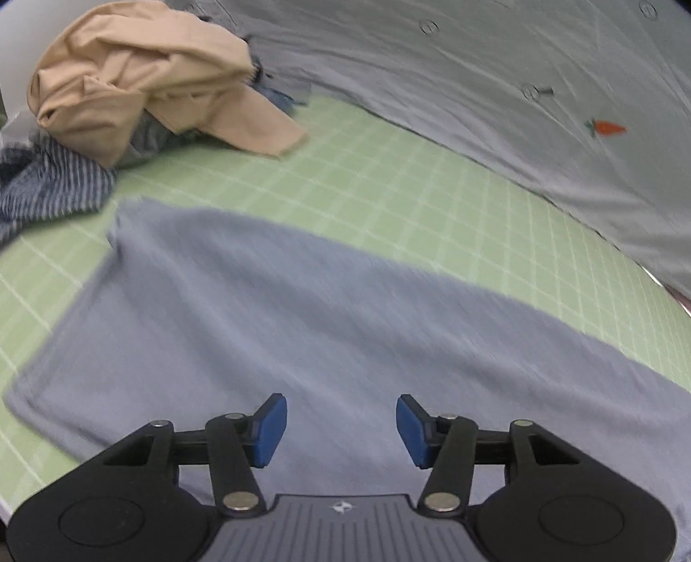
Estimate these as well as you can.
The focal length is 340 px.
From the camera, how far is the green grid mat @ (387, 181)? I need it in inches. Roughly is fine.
Approx. 15 in.

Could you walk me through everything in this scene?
A grey-blue cloth is spread over a light green surface with a pale grid pattern, and a black gripper with blue-tipped fingers reaches in from the bottom. At the upper left is a pile of crumpled fabric, with a beige piece on top and a dark striped piece beside it. Along the top and right hangs a pale grey sheet with a small orange carrot design on it.

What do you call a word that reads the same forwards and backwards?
A palindrome

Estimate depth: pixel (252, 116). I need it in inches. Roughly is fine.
Approx. 15 in.

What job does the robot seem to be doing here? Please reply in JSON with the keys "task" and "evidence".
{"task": "probably handling or folding cloth", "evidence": "a cloth is spread out in front of the gripper and more fabric is heaped nearby"}

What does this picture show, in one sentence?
A black robot gripper with blue fingertips is poised over a grey-blue cloth laid on a green checked surface, with a heap of crumpled fabrics behind it.

